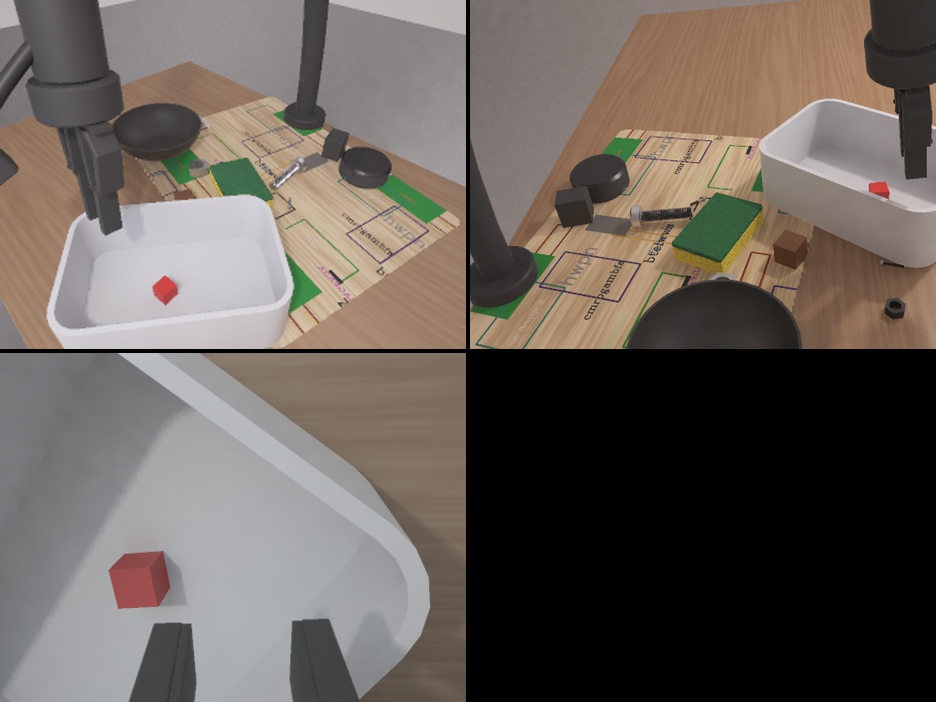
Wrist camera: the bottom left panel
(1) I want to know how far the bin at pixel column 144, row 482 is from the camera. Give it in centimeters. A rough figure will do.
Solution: 21 centimeters
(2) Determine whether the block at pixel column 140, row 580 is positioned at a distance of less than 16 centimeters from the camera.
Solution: no
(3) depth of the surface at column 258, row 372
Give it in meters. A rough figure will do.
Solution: 0.19 meters
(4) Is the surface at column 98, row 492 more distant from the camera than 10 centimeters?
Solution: yes
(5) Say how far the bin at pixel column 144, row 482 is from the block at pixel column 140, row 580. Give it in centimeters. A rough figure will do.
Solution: 5 centimeters
